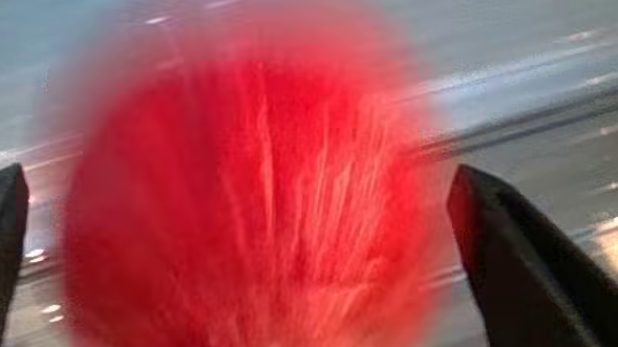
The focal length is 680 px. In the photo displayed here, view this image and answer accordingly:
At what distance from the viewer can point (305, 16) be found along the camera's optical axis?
0.311 meters

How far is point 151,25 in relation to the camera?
296 mm

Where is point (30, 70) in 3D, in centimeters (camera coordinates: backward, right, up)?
(-27.4, -11.7, 4.4)

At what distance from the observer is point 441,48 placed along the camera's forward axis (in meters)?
0.321

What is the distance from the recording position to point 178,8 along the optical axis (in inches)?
11.67

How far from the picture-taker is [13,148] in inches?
10.37

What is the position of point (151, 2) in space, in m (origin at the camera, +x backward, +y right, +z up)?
(-0.295, -0.070, 0.075)

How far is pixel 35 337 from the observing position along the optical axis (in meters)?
0.268

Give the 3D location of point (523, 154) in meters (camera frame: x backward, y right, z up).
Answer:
(-0.351, 0.100, 0.009)

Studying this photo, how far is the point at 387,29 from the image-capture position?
0.318 meters

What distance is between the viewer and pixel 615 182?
35.2 centimetres

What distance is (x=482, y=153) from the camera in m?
0.348
